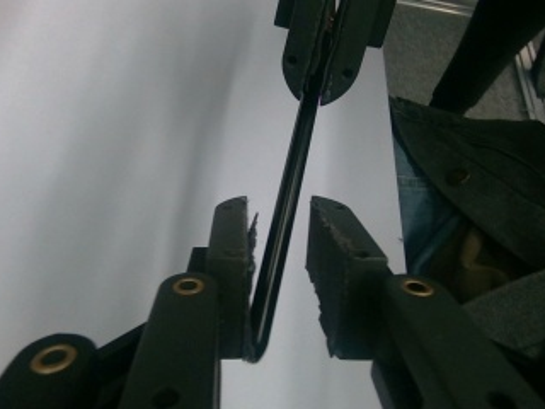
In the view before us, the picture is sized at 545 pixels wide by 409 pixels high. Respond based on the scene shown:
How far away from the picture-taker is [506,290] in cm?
24.0

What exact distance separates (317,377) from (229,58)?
197mm

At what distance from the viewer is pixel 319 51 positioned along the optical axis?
4.05 inches

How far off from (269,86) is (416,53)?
1.046m

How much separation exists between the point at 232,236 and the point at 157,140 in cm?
14.5

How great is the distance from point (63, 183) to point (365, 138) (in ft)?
0.591

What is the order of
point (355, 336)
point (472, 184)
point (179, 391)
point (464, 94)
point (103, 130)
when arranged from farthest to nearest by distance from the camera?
1. point (464, 94)
2. point (472, 184)
3. point (103, 130)
4. point (355, 336)
5. point (179, 391)

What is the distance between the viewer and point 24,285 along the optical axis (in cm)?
17.0

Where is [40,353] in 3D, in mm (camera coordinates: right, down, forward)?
(-36, 23, 54)

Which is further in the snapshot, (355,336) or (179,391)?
(355,336)

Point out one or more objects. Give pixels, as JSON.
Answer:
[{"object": "rod", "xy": [298, 154]}]

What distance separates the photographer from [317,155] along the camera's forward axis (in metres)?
0.227

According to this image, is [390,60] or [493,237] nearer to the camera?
[493,237]

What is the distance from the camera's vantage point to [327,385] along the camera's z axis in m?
0.181

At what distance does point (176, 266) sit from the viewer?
18.7cm

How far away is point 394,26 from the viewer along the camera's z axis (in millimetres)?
1147

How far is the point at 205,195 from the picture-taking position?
0.204 meters

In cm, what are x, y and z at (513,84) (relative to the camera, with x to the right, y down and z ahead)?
(69.5, -34.8, 111.3)
